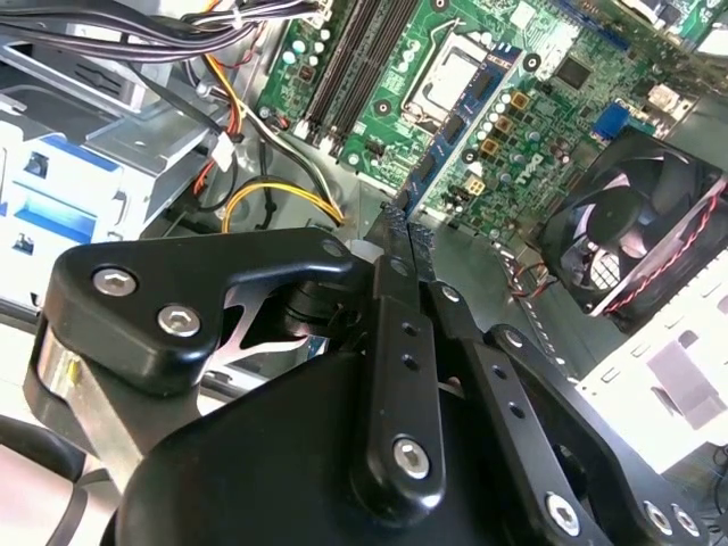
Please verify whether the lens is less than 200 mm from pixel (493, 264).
no
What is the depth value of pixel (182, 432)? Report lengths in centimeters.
about 6.2 cm
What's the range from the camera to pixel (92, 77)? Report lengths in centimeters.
about 29.6 cm
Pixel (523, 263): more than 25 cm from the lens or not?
yes
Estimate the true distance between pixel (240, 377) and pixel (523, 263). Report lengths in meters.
about 0.227 m
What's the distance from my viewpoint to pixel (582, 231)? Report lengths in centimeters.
about 28.0 cm
